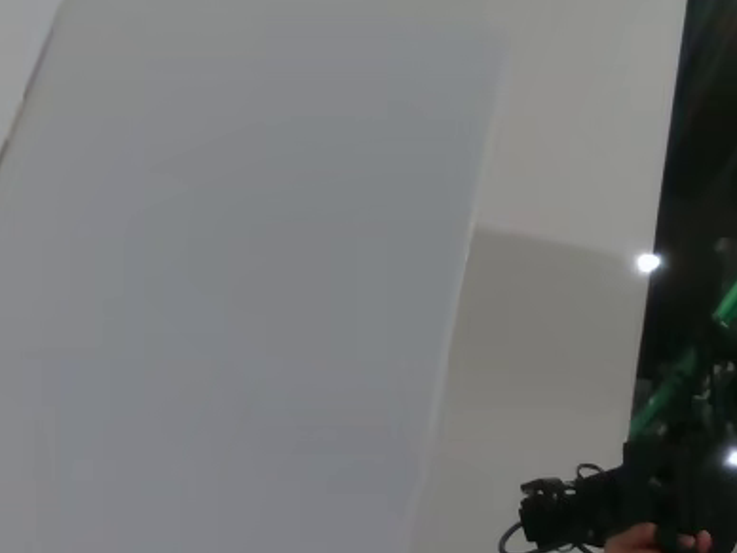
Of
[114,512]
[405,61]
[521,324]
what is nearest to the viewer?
[114,512]

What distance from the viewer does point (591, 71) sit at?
2.20m

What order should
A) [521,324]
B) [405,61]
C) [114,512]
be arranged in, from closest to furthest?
[114,512], [405,61], [521,324]

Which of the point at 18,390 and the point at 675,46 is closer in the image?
the point at 18,390

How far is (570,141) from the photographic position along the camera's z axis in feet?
7.00

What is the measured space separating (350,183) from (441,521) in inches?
39.49

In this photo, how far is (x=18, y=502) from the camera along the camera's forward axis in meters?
0.81

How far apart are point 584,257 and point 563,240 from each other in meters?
0.05

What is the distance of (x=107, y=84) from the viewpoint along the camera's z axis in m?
0.97

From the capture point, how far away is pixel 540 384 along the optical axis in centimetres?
193.3

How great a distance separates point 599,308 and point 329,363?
1189 millimetres

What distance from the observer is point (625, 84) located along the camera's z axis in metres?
2.19

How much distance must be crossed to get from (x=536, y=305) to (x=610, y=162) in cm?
31.9

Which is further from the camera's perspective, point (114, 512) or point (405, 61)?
point (405, 61)

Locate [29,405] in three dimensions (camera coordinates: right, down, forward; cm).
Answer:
(-24.7, 9.4, 84.4)

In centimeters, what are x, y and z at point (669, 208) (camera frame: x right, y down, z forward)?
(132.6, -30.0, 512.5)

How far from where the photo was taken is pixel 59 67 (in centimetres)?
97.6

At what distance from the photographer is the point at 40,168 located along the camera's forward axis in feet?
3.05

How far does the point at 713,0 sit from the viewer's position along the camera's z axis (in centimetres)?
418.8

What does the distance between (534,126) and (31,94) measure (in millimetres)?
1328

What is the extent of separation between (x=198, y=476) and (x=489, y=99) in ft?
1.36

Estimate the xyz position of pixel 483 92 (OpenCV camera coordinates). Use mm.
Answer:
(100, -160, 1016)

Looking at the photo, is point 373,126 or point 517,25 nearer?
point 373,126
